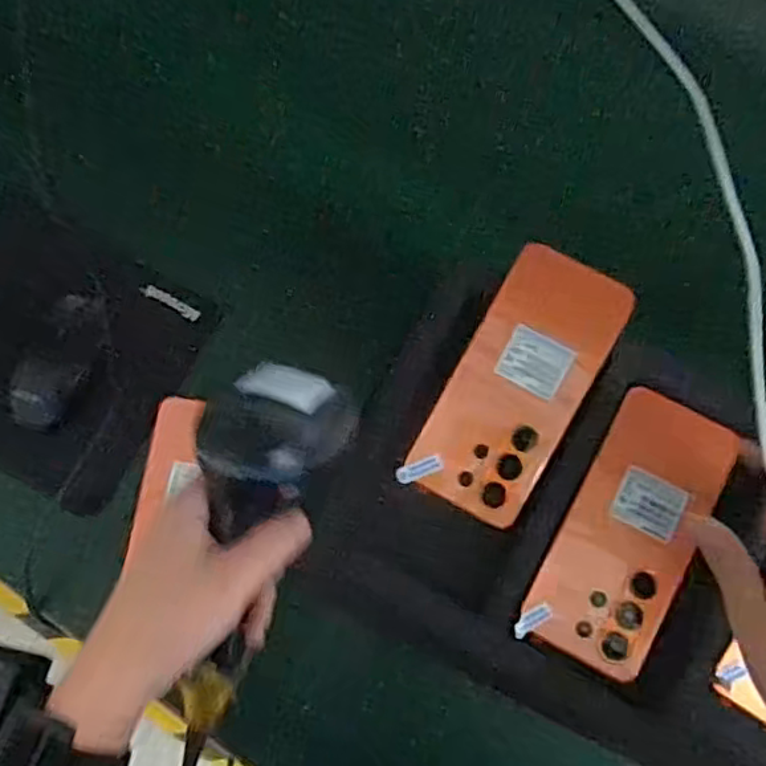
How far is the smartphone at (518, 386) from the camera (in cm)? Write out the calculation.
Edge pixels: (586, 265), (451, 503)
True size across the view ≈ 17.3 cm
Apparent size = √((586 - 451)² + (503 - 265)²) = 274 px
Focal length ≈ 760 px
Depth = focal length × true size / apparent size = 760 × 17.3 / 274 = 48.0 cm
